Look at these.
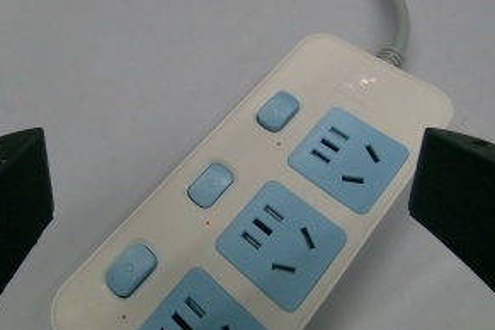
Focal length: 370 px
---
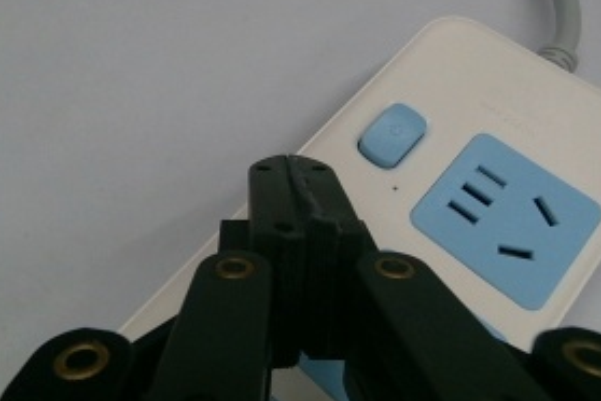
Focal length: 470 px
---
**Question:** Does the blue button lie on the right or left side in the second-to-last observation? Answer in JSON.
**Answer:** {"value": "left"}

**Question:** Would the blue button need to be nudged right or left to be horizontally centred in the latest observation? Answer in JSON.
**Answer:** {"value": "left"}

